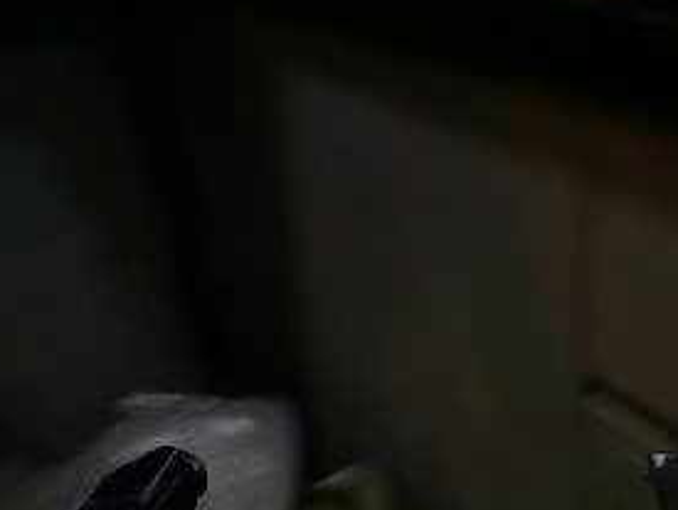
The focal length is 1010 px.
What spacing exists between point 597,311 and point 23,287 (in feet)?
1.809

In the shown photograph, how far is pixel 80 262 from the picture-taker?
3.062 ft

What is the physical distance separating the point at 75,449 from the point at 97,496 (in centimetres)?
85.3

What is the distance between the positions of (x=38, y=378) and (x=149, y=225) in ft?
0.577

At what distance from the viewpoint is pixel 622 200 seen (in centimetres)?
52.5

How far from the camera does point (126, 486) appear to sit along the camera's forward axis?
94mm

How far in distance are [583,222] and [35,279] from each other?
0.546 meters

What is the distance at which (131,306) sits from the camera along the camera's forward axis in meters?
0.964

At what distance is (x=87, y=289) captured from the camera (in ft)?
3.092

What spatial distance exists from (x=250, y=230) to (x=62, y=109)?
0.196 meters

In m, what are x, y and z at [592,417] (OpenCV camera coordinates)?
(0.153, 0.098, 0.600)

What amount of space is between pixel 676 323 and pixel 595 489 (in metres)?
0.155

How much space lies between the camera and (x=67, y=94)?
902 mm

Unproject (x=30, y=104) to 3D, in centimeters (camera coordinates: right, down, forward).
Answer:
(-26.4, -12.7, 89.2)

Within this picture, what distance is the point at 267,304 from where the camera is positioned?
39.05 inches

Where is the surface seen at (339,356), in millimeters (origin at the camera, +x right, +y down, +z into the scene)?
(0, 92, 917)

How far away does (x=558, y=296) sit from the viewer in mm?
598

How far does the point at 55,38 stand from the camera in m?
0.892
